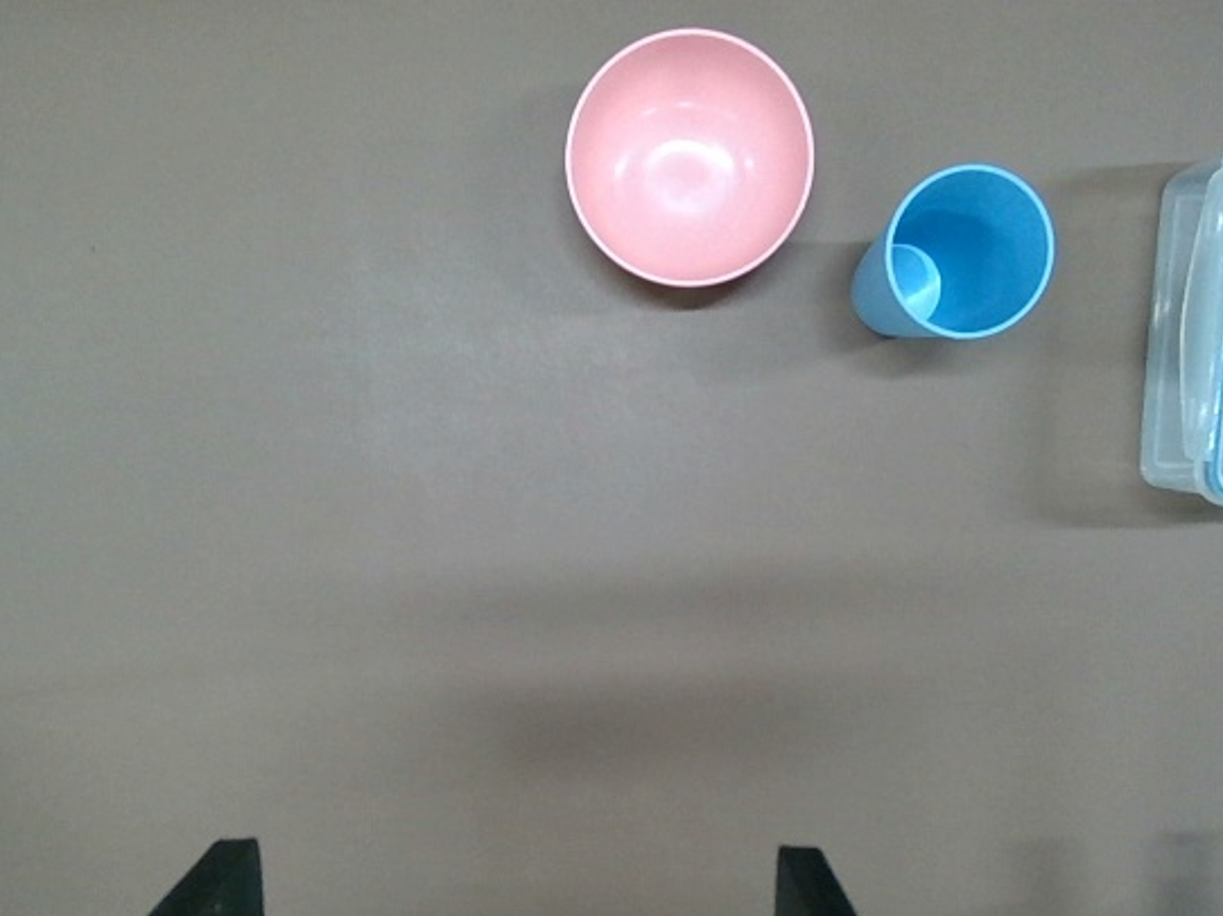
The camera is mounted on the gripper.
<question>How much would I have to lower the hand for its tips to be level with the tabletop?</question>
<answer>15.3 inches</answer>
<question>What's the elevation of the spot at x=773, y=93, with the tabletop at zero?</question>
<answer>1.8 inches</answer>
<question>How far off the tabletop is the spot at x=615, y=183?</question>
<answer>0.7 inches</answer>
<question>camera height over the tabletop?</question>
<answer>21.5 inches</answer>
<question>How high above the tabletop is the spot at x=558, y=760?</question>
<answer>0.0 inches</answer>
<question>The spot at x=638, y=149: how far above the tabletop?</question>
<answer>0.6 inches</answer>
